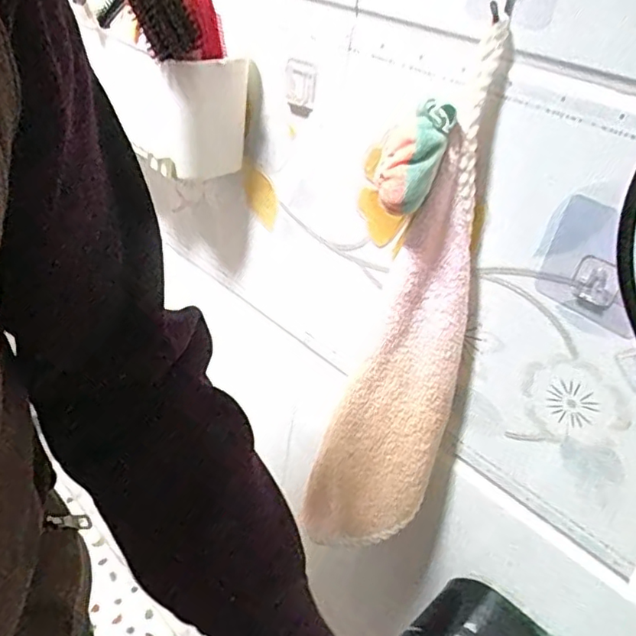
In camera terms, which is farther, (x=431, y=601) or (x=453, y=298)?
(x=431, y=601)

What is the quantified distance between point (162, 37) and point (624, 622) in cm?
54.2

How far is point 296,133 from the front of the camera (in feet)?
1.624

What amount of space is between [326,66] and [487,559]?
42.2 cm

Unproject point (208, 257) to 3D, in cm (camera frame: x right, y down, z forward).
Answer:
(-12.3, -6.7, 65.6)

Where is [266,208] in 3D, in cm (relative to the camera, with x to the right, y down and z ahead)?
(-5.0, -10.5, 56.0)

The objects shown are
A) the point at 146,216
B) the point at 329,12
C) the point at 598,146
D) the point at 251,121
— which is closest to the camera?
the point at 146,216

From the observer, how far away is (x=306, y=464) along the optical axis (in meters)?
0.661

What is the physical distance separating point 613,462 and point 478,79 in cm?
25.8

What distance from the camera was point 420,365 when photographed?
425mm

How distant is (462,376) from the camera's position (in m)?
0.453

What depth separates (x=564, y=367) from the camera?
0.387 m

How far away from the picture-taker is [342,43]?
43.4 cm

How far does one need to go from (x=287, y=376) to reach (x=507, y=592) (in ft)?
0.961

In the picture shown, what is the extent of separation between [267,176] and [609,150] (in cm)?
29.4

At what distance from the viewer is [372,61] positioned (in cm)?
42.2

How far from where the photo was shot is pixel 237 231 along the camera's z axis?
0.609 metres

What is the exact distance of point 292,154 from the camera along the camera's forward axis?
1.665 ft

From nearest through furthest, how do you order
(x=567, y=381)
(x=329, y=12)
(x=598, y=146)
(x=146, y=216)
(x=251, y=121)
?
1. (x=146, y=216)
2. (x=598, y=146)
3. (x=567, y=381)
4. (x=329, y=12)
5. (x=251, y=121)

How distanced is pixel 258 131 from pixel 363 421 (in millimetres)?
275

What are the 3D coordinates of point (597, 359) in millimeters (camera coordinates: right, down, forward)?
(177, 26, 370)

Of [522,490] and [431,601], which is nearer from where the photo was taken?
[522,490]

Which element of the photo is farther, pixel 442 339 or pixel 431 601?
pixel 431 601
